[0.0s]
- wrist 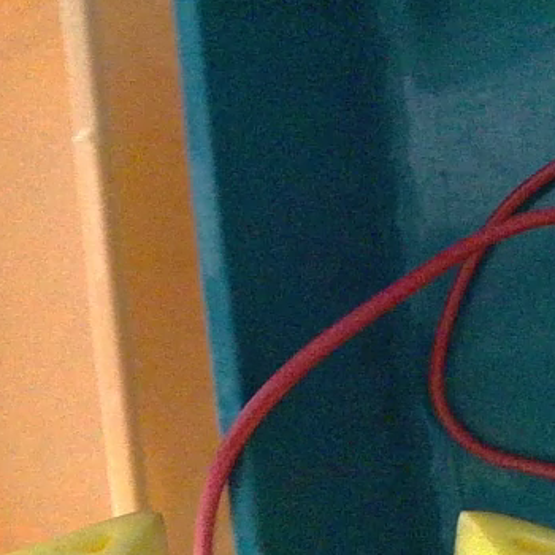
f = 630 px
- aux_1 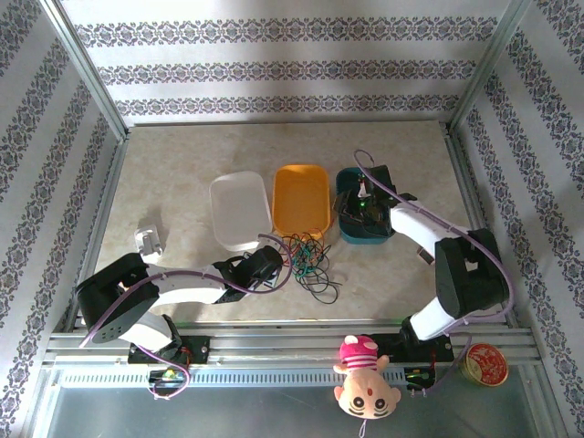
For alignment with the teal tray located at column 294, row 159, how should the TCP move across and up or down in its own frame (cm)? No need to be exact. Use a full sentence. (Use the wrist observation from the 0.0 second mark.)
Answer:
In the wrist camera view, aligning the jaws with the teal tray located at column 294, row 159 takes a move of 0 cm left and 5 cm up.
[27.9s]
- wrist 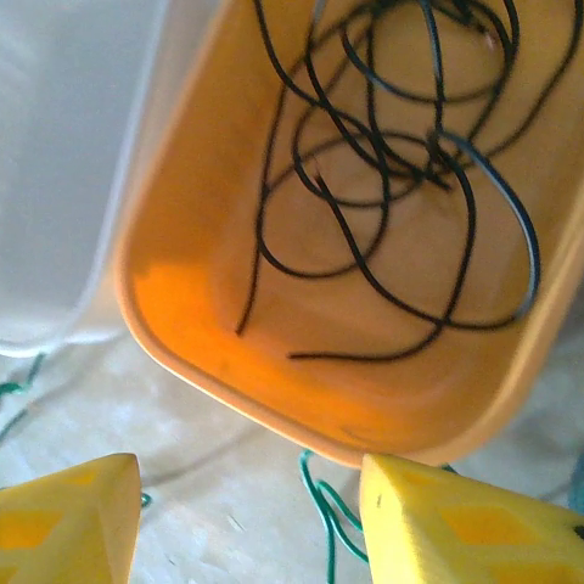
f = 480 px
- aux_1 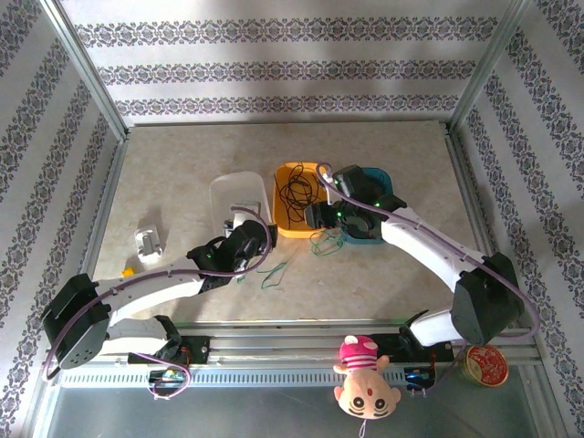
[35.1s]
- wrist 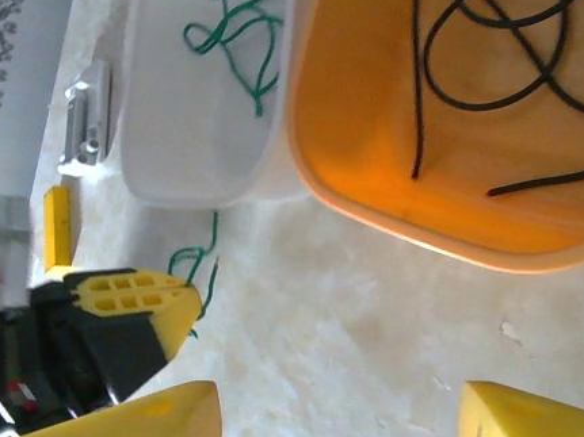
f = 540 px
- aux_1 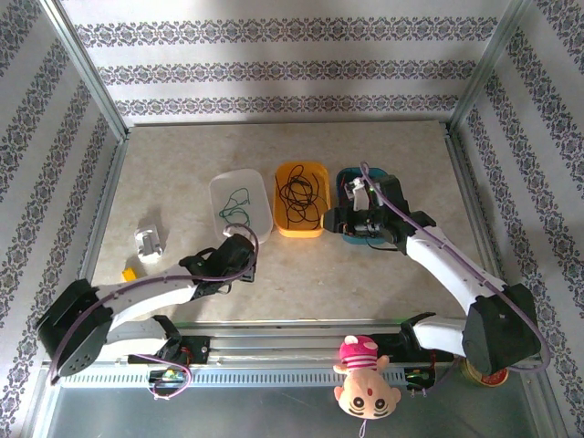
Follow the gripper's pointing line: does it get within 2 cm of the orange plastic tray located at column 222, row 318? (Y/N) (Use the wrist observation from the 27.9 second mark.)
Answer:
N
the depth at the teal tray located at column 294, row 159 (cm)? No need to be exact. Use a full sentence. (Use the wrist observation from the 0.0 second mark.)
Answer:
Along the camera's viewing axis, the teal tray located at column 294, row 159 is 12 cm out.
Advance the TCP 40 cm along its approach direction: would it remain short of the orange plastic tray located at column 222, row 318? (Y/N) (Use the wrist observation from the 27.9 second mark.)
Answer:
N
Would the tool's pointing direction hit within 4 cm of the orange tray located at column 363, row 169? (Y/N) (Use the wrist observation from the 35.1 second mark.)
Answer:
Y
